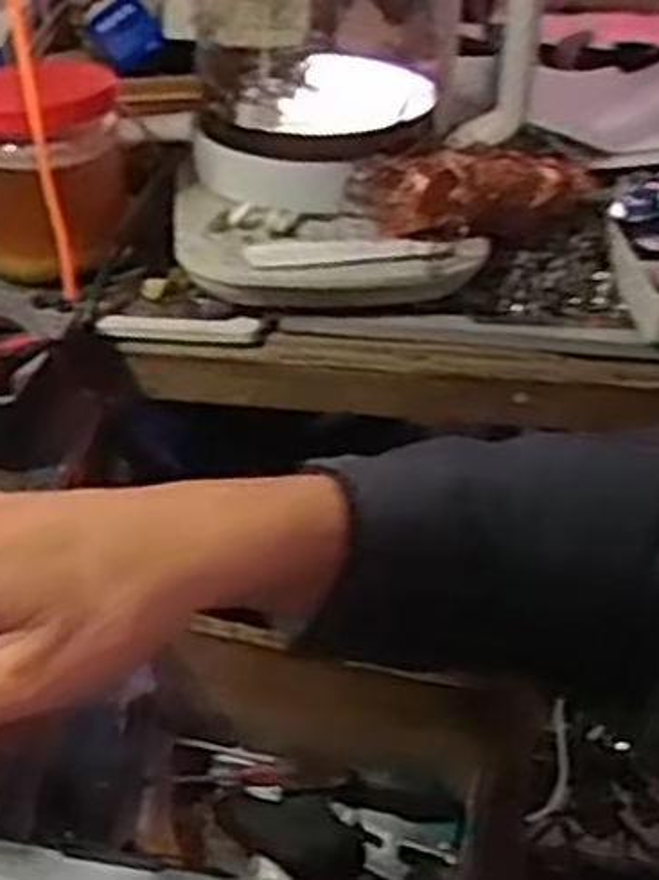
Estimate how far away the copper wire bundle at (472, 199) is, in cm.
68.0
